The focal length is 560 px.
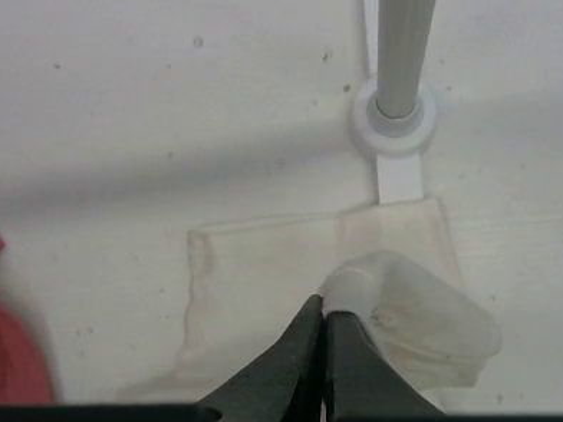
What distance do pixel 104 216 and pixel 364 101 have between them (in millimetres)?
189

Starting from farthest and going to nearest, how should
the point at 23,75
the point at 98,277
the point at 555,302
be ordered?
the point at 23,75
the point at 98,277
the point at 555,302

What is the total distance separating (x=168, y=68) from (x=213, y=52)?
3.3 cm

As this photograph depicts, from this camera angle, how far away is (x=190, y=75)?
40.6 cm

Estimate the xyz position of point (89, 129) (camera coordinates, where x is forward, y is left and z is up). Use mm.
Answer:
(405, 130, 55)

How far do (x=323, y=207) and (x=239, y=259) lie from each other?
6.6cm

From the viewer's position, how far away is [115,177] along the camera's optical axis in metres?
0.397

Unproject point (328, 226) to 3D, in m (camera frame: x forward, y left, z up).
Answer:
(0.375, -0.032, -0.010)

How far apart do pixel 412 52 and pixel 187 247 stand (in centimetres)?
19.9

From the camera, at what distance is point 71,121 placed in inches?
16.06

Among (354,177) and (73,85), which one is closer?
(354,177)

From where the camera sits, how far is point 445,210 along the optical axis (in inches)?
14.60

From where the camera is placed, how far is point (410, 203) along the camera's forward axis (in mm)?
356

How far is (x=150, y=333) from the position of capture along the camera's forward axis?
1.229ft

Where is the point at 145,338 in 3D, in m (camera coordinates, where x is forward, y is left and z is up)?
(0.374, 0.088, -0.083)

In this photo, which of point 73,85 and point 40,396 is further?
point 73,85

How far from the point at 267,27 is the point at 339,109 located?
7.9 centimetres

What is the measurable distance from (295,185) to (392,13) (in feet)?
0.555

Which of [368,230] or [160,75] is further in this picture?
[160,75]

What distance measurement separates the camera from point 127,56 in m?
0.413

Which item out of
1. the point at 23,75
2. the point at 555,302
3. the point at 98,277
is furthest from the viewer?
the point at 23,75

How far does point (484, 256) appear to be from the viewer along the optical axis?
0.362m

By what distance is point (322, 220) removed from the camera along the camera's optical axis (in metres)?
0.376
